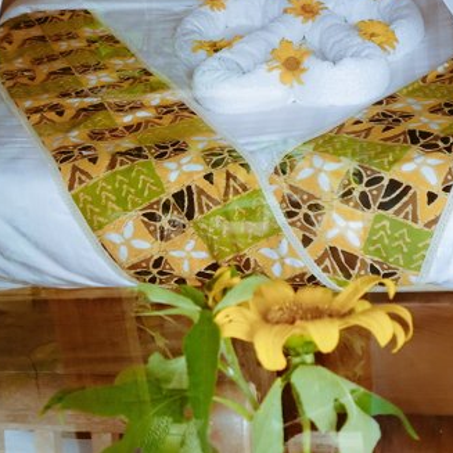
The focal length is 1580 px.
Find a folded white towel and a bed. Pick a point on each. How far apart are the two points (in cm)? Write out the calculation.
Folded white towel: at (297, 46), depth ≈ 397.8 cm
Bed: at (56, 241), depth ≈ 365.9 cm
Difference in the image plane ≈ 72.9 cm
Depth difference = 397.8 - 365.9 = 31.9 cm
Distance = √(difference in the image plane² + depth difference²) = √(72.9² + 31.9²) = 79.6 cm
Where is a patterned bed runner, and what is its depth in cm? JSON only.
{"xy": [215, 187], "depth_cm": 365.5}
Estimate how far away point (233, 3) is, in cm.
403.9
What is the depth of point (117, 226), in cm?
365.0
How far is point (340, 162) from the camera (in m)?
3.64
